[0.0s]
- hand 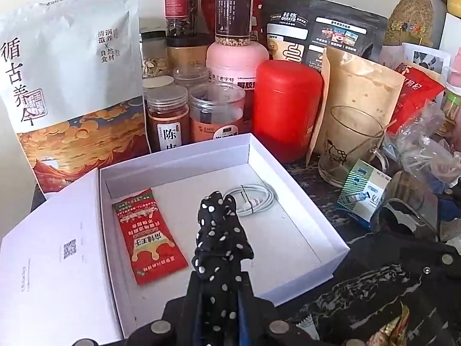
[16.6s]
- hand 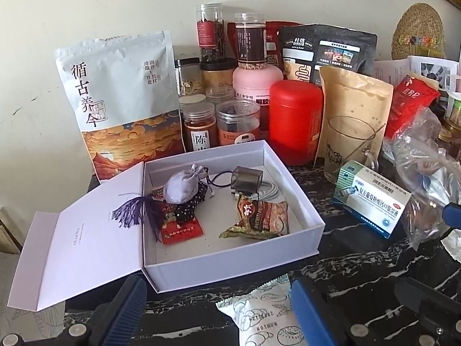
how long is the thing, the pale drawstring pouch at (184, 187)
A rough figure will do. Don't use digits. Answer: eight centimetres
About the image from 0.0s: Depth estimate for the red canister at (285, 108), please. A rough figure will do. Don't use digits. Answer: thirty-three centimetres
